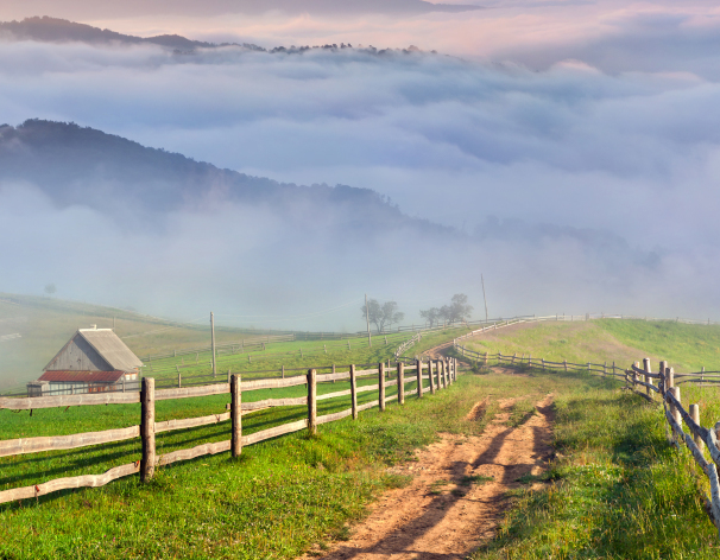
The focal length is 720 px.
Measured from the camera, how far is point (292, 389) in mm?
51777

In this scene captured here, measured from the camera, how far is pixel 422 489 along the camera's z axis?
13934 mm

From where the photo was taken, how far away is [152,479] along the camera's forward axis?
36.3 ft

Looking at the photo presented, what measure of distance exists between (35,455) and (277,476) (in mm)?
6685

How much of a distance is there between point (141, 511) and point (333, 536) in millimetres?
2853

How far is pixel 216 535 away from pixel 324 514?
2.30 m

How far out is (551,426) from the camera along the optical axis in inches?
916

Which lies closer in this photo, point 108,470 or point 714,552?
point 714,552

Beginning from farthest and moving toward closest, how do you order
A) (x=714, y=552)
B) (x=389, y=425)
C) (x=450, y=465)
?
(x=389, y=425) → (x=450, y=465) → (x=714, y=552)

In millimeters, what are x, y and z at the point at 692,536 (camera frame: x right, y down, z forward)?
(3657, 2872, 7996)

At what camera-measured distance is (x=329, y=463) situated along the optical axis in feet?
49.7

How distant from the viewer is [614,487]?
12.4m

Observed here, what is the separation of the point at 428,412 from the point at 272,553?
16.9 m

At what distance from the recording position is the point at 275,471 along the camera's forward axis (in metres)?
13.3

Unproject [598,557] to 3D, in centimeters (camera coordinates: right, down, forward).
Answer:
(276, 325, 829)

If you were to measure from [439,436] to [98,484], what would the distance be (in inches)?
471

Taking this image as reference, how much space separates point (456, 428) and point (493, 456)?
169 inches

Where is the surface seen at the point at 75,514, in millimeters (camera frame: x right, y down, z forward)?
(-3921, 3254, 9393)

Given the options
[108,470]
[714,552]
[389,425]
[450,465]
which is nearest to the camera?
[714,552]

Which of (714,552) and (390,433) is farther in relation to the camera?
(390,433)

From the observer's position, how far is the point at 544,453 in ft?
58.8

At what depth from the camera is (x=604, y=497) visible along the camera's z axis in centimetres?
1158
